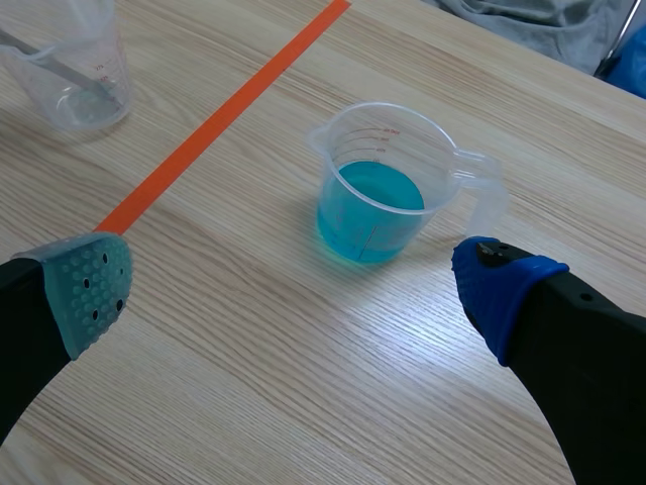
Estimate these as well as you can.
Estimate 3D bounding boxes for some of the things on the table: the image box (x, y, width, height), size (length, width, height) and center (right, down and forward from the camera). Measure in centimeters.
1. clear plastic measuring cup: [310, 103, 198, 159], [18.0, 8.8, 8.7], [8.1, -3.7, 29.5] cm

